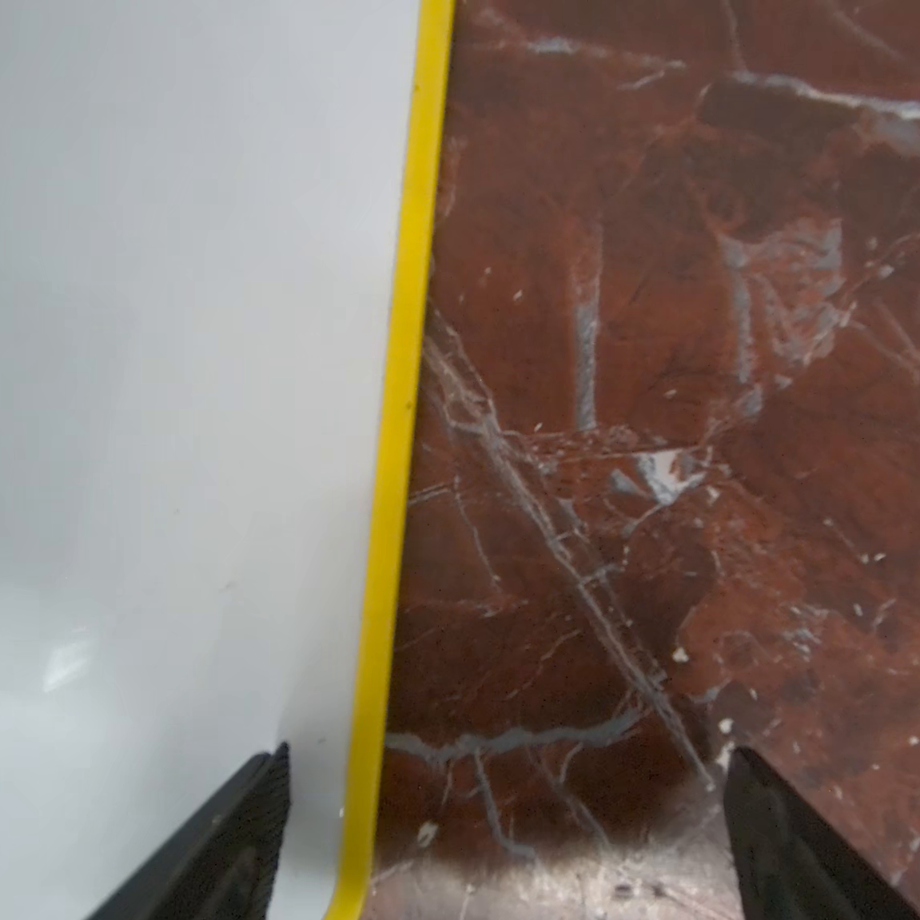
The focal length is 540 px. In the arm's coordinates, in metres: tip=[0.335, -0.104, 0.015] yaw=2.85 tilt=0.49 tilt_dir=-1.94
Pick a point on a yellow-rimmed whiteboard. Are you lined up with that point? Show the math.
Yellow-rimmed whiteboard: pixel (64, 374)
Spot straight below the gripper: (494, 759)
Error right in the image ≈ -0.079 m
Error up in the image ≈ 0.068 m
Image right, in the arm's axes = (cos(yaw), sin(yaw)) = (cos(2.85), sin(2.85)) = (-0.958, 0.287)
Image up, in the arm's axes = (-sin(yaw), cos(yaw)) = (-0.287, -0.958)
Move = error right * image right + error up * image up = -0.079 * (-0.958, 0.287) + 0.068 * (-0.287, -0.958) = (0.056, -0.088) m
Goal = tip + move = (0.335, -0.104) + (0.056, -0.088) = (0.391, -0.192) m
Length of the move = sqrt(0.056^2 + (-0.088)^2) = 0.104 m
Lined up (within 0.02 m)? 0.104 >= 0.02, so no
